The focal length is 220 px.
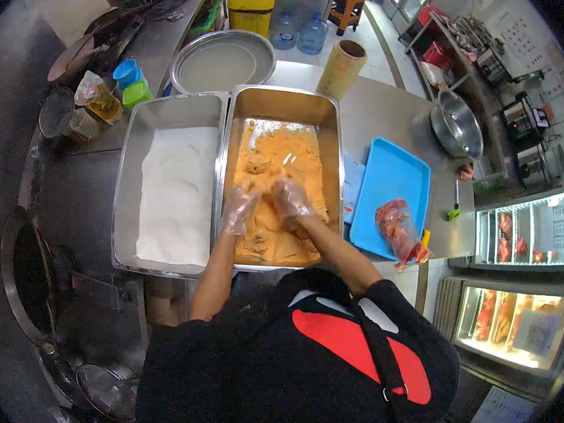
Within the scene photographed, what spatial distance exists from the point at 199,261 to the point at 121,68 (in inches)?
27.63

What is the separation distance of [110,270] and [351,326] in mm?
625

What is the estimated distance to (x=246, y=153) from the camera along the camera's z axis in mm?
668

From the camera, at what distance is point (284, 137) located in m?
0.703

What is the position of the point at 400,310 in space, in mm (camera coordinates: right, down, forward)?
(201, 165, 298)

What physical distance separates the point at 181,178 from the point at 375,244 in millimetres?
655

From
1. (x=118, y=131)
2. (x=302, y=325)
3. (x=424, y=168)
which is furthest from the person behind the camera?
(x=424, y=168)

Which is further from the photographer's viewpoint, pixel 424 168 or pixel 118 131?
pixel 424 168

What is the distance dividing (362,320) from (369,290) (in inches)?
4.47

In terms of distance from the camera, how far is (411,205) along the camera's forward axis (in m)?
0.704

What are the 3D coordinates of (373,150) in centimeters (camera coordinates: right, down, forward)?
(32.1, -21.2, 68.9)

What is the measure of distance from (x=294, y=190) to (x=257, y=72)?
0.441 metres

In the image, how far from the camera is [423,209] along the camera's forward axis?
70.2cm

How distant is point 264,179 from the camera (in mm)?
583

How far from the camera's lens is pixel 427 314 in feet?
4.646

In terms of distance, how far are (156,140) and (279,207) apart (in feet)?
1.569

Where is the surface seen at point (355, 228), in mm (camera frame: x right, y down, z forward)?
(231, 54, 659)

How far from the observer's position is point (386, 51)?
165.9cm

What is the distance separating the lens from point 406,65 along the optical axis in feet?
5.441

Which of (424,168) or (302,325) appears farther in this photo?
(424,168)

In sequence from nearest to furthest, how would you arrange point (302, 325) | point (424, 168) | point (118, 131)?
point (302, 325), point (118, 131), point (424, 168)

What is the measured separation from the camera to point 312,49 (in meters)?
1.543
